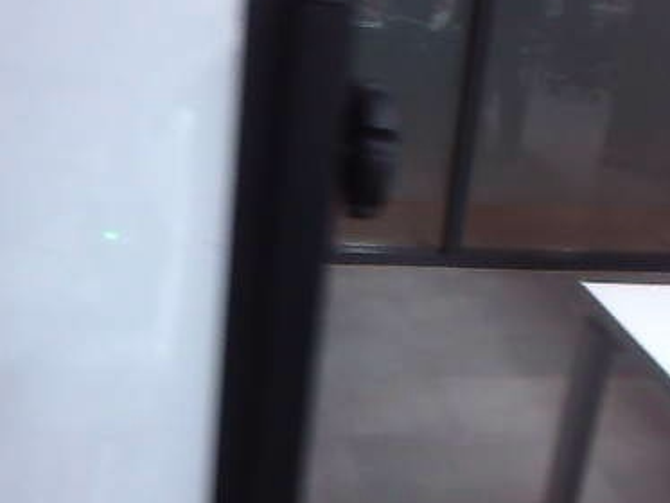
Given the black post at x=277, y=270 and the surface at x=484, y=390, return the one closer to the camera. Answer: The black post at x=277, y=270.
Distance of the surface at x=238, y=97 from the lens? Answer: 0.286 m.
The surface at x=105, y=220 and the black post at x=277, y=270: distance? Answer: 0.064 m.
How far into the scene is the surface at x=439, y=455, counting from the camera? Answer: 2.016 m.
